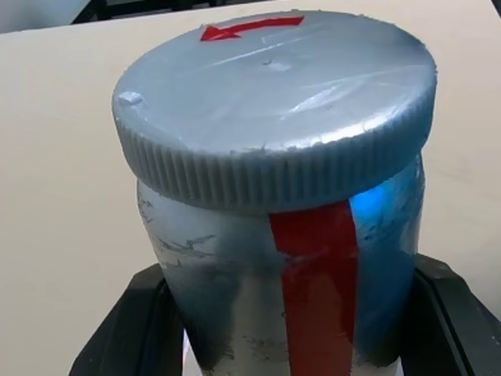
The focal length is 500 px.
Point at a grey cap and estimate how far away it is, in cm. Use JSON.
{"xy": [277, 111], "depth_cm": 8.2}
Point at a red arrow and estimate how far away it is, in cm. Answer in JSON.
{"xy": [212, 32], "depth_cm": 11.0}
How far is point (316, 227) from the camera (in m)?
0.09
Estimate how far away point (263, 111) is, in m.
0.08
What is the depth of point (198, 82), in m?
0.09
